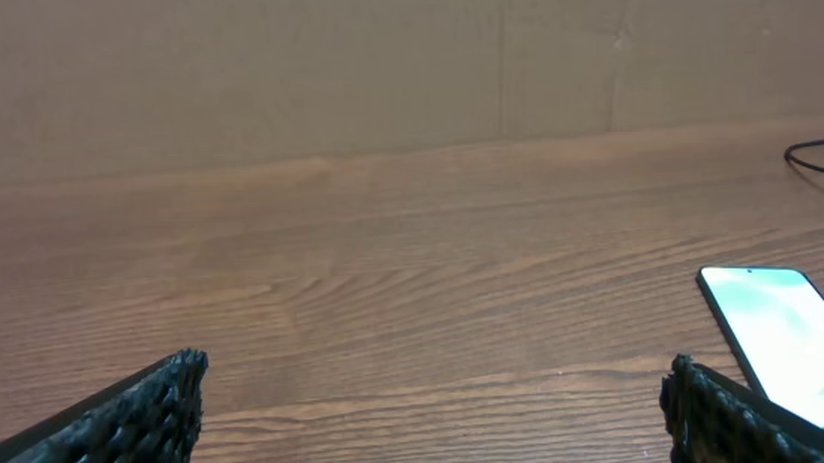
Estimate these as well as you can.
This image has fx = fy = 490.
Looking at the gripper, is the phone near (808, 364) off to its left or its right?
right
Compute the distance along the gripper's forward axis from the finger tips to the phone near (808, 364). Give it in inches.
5.9 inches
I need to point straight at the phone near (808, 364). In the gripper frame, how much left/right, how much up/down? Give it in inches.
8.7 inches to the right / 5.5 inches down
